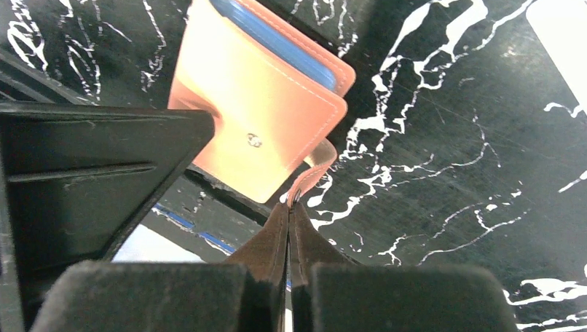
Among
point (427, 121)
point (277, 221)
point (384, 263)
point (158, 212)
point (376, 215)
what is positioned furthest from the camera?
point (158, 212)

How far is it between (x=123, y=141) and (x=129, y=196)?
0.073 feet

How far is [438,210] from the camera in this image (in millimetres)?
169

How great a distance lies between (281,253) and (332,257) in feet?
0.04

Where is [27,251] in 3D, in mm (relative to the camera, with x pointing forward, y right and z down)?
(104, -89, 29)

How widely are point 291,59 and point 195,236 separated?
9.02 inches

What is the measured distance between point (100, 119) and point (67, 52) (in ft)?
0.38

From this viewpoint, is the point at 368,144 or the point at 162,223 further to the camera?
the point at 162,223

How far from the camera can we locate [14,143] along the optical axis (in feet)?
0.33

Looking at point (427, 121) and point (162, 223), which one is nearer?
point (427, 121)

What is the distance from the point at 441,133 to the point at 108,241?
14.5 cm

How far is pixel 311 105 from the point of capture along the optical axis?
0.430ft

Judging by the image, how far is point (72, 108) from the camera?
0.11 metres

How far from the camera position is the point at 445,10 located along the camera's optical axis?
0.349 ft

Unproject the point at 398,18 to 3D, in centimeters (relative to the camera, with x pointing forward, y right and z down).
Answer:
(11.3, 3.8, -5.3)

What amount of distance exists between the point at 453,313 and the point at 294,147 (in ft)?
0.41

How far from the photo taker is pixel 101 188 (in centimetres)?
11.9

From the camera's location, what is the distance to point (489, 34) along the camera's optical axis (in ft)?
0.35

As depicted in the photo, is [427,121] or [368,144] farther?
[368,144]

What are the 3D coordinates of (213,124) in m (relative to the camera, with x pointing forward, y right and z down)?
(0.149, -0.038, -0.019)

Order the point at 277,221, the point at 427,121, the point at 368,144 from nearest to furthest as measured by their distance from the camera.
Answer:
the point at 277,221, the point at 427,121, the point at 368,144

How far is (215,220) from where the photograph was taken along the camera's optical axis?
27.6 centimetres

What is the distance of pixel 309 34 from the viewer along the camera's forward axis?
0.13 metres
